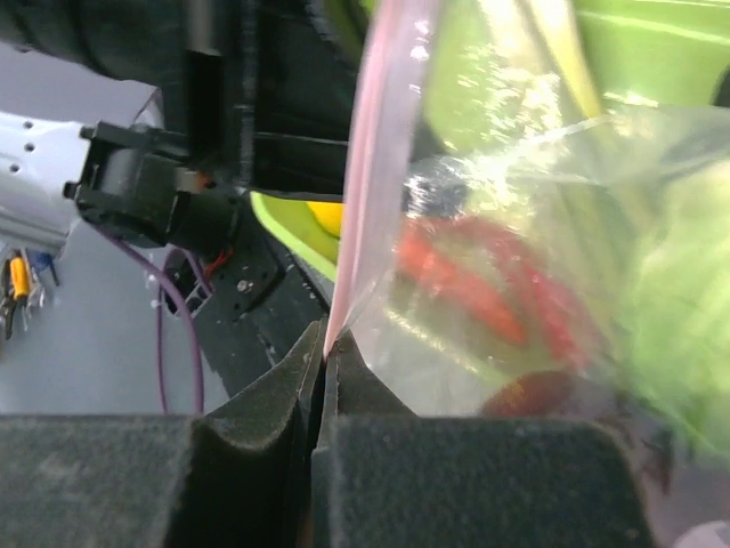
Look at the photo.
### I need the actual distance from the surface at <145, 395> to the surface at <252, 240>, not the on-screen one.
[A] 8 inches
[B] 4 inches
[A]

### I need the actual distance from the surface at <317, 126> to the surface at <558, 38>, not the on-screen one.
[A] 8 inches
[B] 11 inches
[A]

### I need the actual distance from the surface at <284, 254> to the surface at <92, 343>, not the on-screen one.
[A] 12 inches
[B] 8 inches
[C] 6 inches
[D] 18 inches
[A]

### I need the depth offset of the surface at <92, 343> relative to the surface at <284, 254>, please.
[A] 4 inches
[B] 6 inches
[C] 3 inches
[B]

